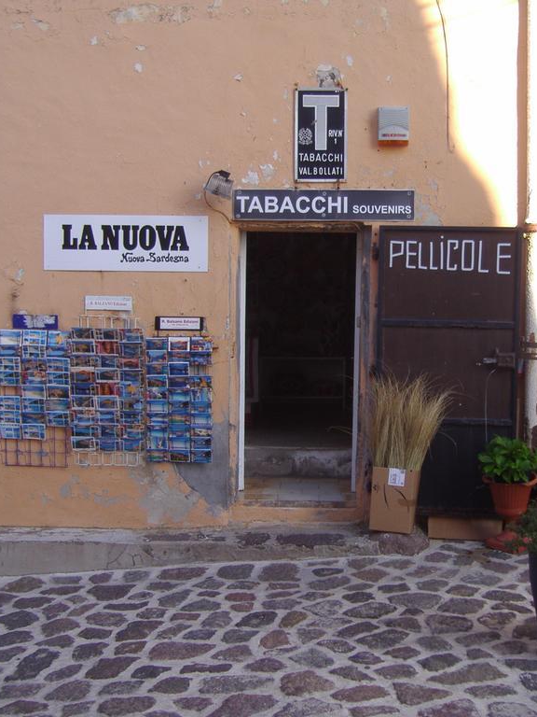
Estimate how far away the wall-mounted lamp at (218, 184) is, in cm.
574.6
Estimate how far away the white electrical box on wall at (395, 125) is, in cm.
577.3
